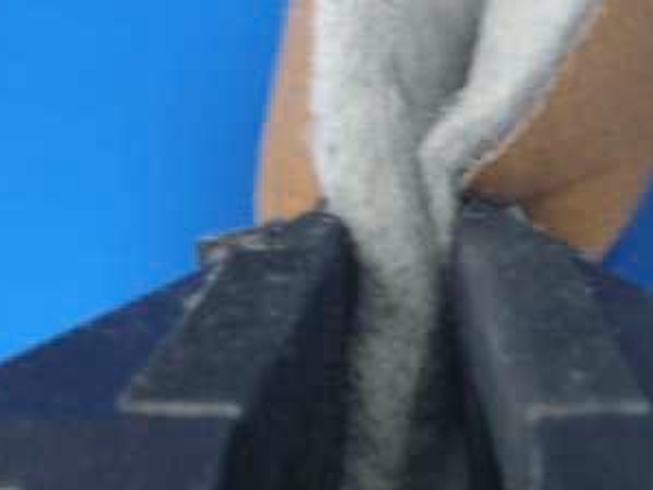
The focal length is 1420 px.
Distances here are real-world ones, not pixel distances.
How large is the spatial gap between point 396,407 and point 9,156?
6.8 centimetres

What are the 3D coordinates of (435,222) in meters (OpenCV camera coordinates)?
(0.012, -0.002, 0.151)

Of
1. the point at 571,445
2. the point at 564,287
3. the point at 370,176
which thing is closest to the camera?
the point at 571,445

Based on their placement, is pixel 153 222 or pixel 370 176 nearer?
pixel 370 176

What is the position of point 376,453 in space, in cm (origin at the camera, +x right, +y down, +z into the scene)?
(0.5, 2.2, 15.3)

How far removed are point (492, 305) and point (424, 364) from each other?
4.3 centimetres

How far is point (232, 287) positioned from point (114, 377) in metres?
0.02

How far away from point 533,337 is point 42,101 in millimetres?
109

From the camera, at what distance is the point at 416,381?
0.493 feet

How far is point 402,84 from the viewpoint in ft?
0.51

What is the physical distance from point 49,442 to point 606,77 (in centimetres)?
9.6

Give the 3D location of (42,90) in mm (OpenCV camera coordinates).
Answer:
(-37, -20, 190)

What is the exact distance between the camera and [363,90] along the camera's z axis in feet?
0.49

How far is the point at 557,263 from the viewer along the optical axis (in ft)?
0.38

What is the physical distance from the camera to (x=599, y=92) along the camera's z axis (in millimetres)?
160

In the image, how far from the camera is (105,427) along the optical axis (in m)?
0.08

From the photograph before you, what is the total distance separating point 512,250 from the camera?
0.12 meters

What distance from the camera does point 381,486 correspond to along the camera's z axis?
0.15 meters

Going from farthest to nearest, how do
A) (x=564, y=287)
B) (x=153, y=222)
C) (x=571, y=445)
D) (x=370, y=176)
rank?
(x=153, y=222) → (x=370, y=176) → (x=564, y=287) → (x=571, y=445)

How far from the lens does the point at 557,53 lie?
6.15 inches

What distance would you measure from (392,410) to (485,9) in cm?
4.7

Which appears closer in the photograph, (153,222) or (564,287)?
(564,287)

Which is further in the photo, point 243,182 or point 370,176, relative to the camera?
point 243,182
